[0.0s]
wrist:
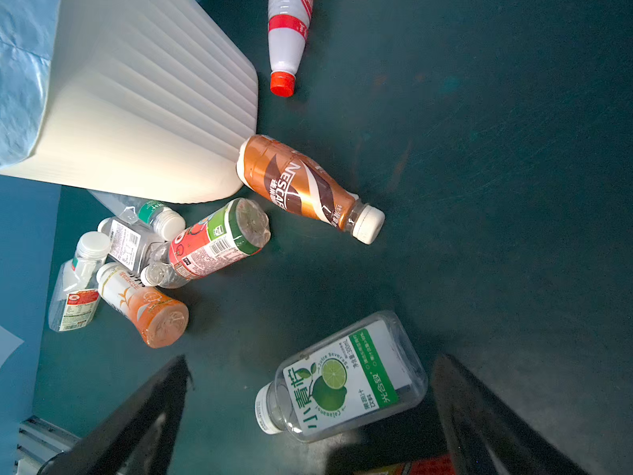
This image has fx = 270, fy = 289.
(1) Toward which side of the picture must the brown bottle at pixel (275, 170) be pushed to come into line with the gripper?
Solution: right
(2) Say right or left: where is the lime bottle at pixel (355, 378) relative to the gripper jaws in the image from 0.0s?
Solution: right
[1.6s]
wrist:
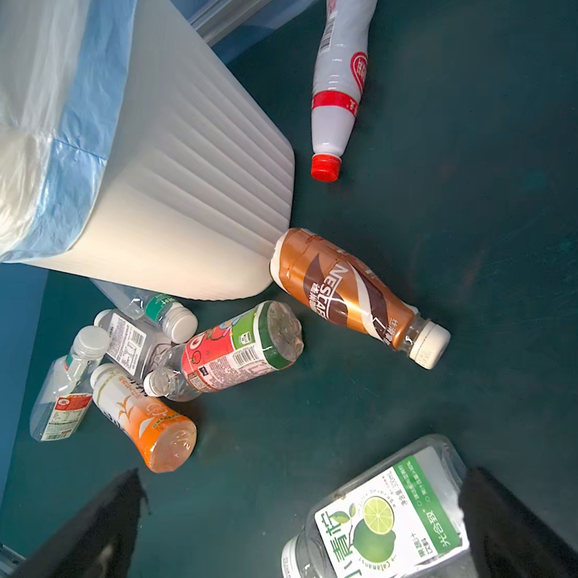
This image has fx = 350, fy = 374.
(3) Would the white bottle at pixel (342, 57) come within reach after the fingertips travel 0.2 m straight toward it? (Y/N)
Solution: N
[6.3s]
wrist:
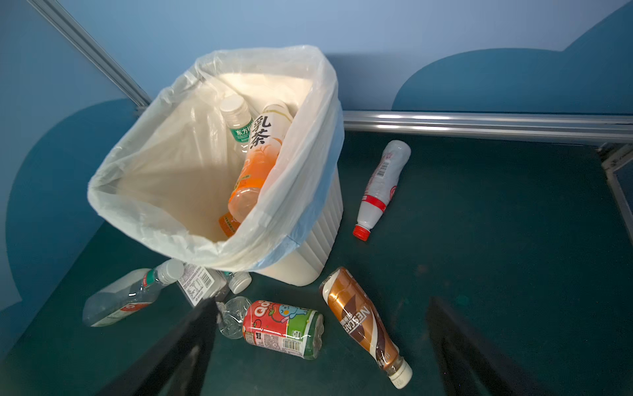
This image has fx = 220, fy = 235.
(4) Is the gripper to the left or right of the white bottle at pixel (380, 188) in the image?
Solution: left
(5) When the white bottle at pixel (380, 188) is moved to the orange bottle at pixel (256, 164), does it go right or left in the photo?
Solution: left
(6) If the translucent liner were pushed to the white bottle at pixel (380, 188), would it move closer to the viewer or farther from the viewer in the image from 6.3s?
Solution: farther
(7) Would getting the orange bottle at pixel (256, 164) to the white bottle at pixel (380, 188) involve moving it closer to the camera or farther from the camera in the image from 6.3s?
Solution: farther
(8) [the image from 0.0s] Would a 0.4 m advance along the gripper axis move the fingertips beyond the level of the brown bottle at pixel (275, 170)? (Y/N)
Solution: Y
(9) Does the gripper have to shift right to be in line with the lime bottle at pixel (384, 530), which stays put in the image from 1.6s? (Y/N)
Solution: Y
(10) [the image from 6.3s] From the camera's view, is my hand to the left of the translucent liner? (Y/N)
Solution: N
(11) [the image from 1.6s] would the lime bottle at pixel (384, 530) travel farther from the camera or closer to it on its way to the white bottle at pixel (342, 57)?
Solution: farther
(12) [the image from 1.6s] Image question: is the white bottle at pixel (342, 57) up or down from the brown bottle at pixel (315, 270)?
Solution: up
